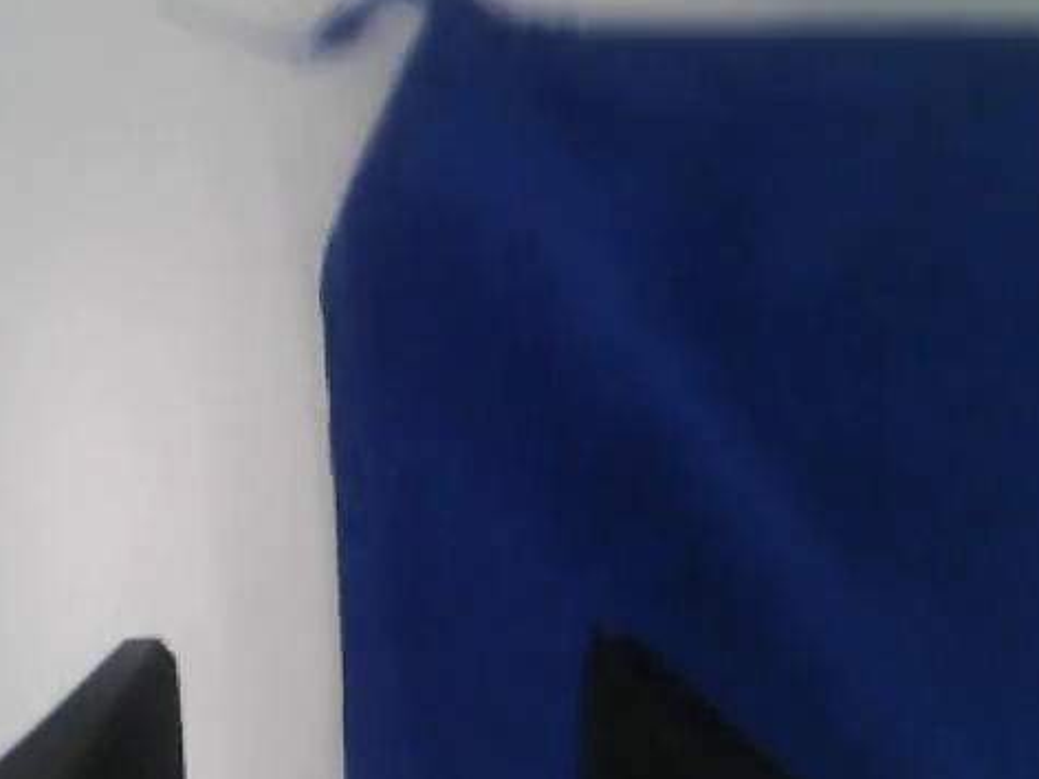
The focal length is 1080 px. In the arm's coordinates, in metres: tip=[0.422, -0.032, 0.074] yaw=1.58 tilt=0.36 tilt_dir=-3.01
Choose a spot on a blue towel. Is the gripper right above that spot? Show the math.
Blue towel: at (698, 315)
Going straight down, the gripper lands at: (391, 614)
Offset right in the picture ≈ 0.050 m
Offset up in the picture ≈ 0.050 m
Picture right, in the arm's axes = (cos(yaw), sin(yaw)) = (cos(1.58), sin(1.58)) = (-0.009, 1.000)
Picture up, in the arm's axes = (-sin(yaw), cos(yaw)) = (-1.000, -0.009)
Move = offset right × picture right + offset up × picture up = 0.050 × (-0.009, 1.000) + 0.050 × (-1.000, -0.009) = (-0.050, 0.050) m
Target = tip + move = (0.422, -0.032) + (-0.050, 0.050) = (0.372, 0.018) m
Length of the move = √((-0.050)² + 0.050²) = 0.071 m
Lined up (within 0.02 m)? 0.071 ≥ 0.02, so no
